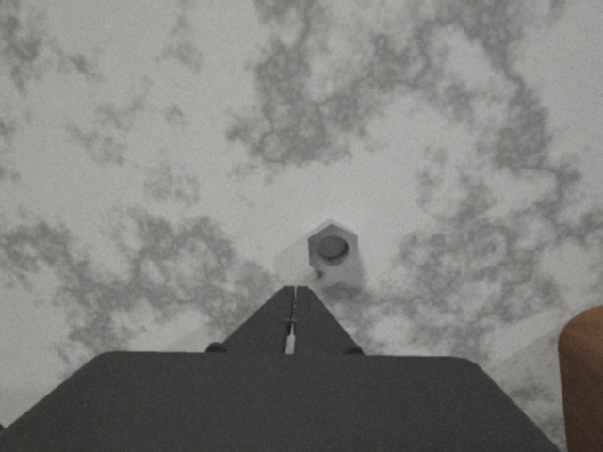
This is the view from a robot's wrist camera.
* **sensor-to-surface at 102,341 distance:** 15.1 cm
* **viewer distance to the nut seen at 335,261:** 12.2 cm
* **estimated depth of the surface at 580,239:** 12.1 cm
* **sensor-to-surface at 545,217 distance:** 12.0 cm
